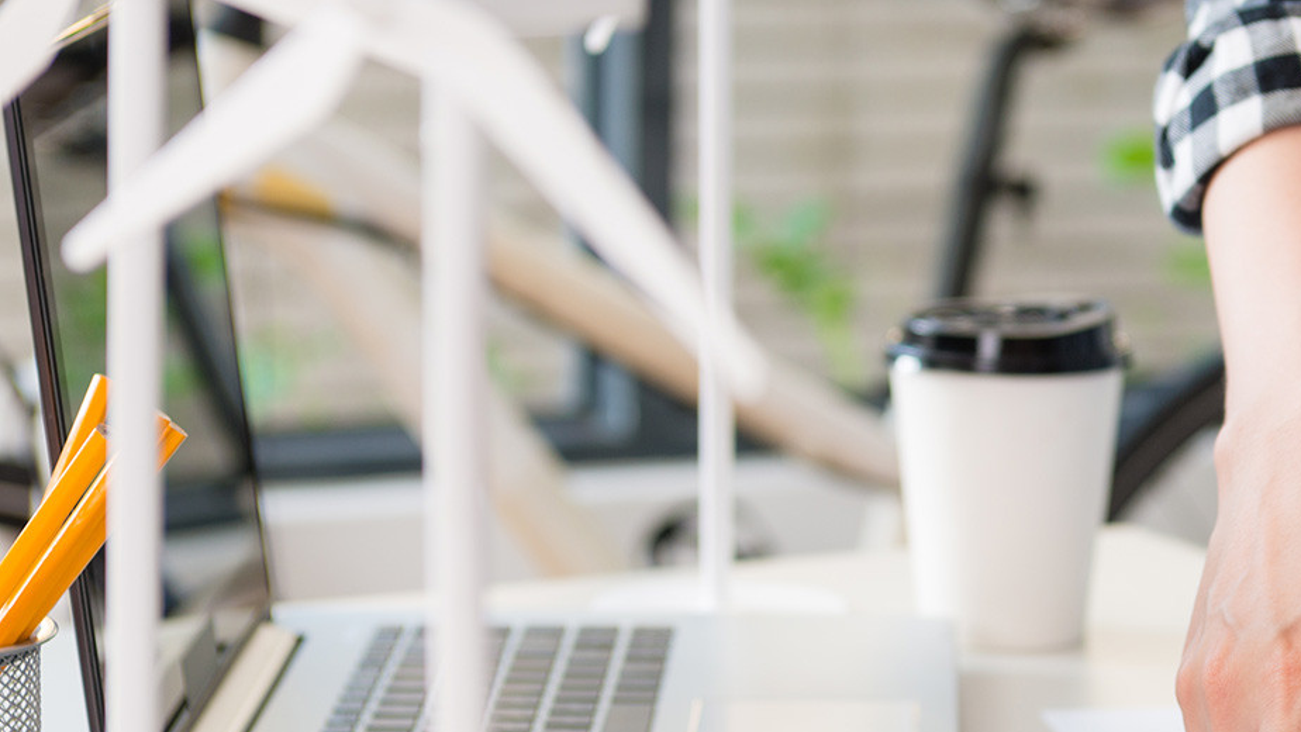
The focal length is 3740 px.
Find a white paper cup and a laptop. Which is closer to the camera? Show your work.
White paper cup: at (1006, 463), depth ~ 135.6 cm
Laptop: at (559, 684), depth ~ 119.1 cm
Comparison: 119.1 < 135.6
Closer to the camera: laptop
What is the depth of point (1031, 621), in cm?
135.4
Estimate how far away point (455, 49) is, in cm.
70.5
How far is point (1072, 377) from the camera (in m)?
1.35
